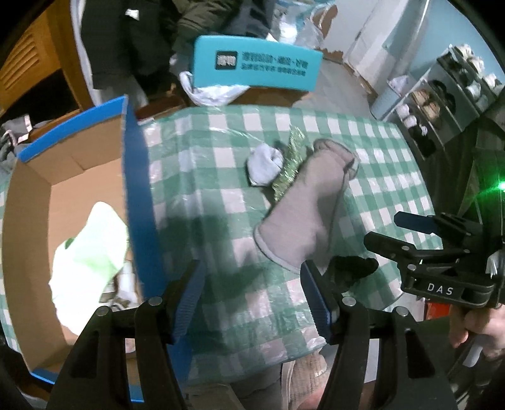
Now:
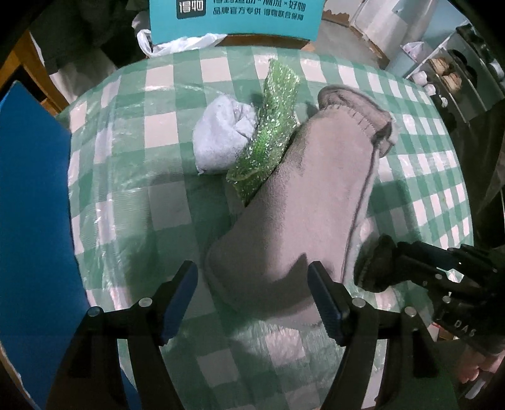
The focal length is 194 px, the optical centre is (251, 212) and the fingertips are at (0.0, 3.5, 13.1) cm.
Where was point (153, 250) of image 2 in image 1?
[225, 224]
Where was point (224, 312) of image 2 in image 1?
[265, 263]
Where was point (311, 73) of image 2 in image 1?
[310, 126]
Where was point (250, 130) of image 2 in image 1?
[281, 164]
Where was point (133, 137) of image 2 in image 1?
[208, 159]
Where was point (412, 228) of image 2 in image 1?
[378, 226]
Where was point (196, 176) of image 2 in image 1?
[247, 186]
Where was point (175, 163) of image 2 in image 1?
[235, 178]
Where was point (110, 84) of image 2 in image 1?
[181, 118]
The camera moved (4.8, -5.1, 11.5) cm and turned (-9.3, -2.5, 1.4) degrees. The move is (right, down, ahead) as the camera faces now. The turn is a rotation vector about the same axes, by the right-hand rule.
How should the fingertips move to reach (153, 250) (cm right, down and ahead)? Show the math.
Match in image 1: (225, 224)
Lens distortion: too large to triangulate
Depth by eye ≈ 12.5 cm
Right of the camera ≈ -7.1 cm
Down from the camera ≈ 2.8 cm
Offset = (right, down, depth) - fingertips = (-7.1, 2.8, 12.5) - (0.0, 3.5, 13.1) = (-7.1, -0.7, -0.6) cm
Between the fingers? no
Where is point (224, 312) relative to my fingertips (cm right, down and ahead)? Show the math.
Match in image 1: (265, 263)
Lens distortion: too large to triangulate
Depth by eye ≈ 13.2 cm
Right of the camera ≈ -2.0 cm
Down from the camera ≈ 7.6 cm
Offset = (right, down, depth) - fingertips = (-2.0, 7.6, 13.2) - (0.0, 3.5, 13.1) = (-2.0, 4.1, 0.1) cm
Between the fingers? no
